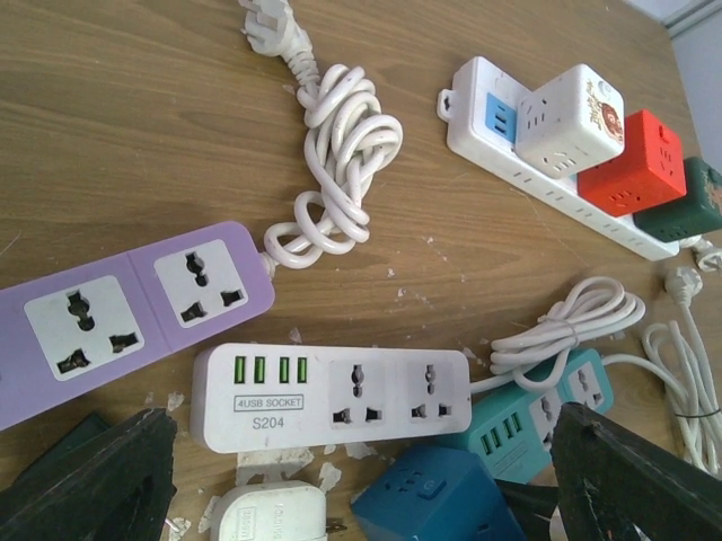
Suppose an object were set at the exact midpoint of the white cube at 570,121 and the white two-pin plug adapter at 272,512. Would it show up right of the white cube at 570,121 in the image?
no

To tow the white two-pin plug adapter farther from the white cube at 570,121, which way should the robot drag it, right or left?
left

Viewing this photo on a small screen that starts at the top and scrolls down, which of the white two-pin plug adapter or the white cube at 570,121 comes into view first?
the white cube

